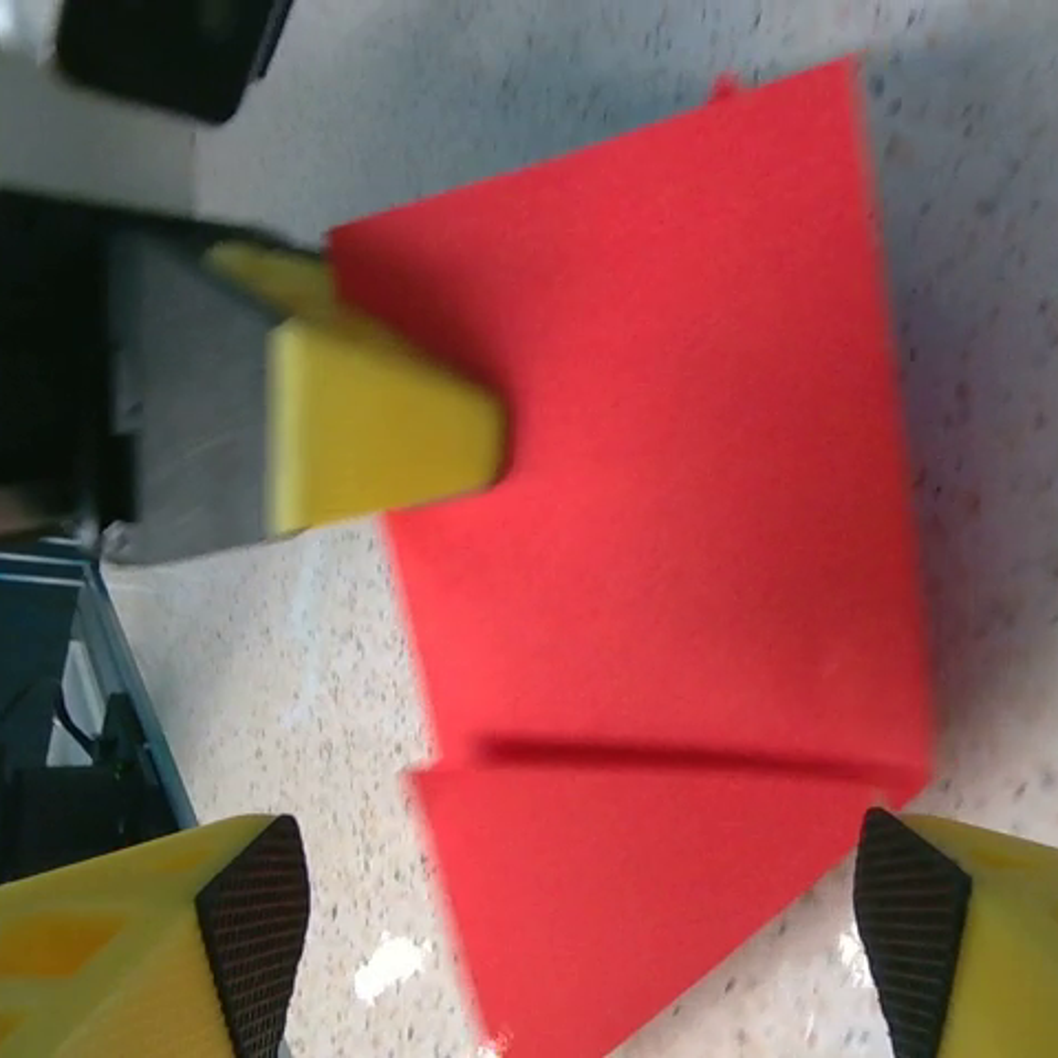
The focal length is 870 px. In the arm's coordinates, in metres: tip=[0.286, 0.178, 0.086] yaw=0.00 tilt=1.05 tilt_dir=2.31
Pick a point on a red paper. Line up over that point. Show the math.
Red paper: pixel (682, 585)
Spot straight below the gripper: (943, 814)
Error right in the image ~ -0.020 m
Error up in the image ~ 0.037 m
Image right, in the arm's axes = (cos(yaw), sin(yaw)) = (cos(0.00), sin(0.00)) = (1.000, 0.000)
Image up, in the arm's axes = (-sin(yaw), cos(yaw)) = (0.000, 1.000)
Move = error right * image right + error up * image up = -0.020 * (1.000, 0.000) + 0.037 * (0.000, 1.000) = (-0.020, 0.037) m
New position = tip + move = (0.286, 0.178) + (-0.020, 0.037) = (0.266, 0.215) m
Distance to move = sqrt((-0.020)**2 + 0.037**2) = 0.042 m
Lined up before moving (within 0.02 m)? 0.042 >= 0.02, so no
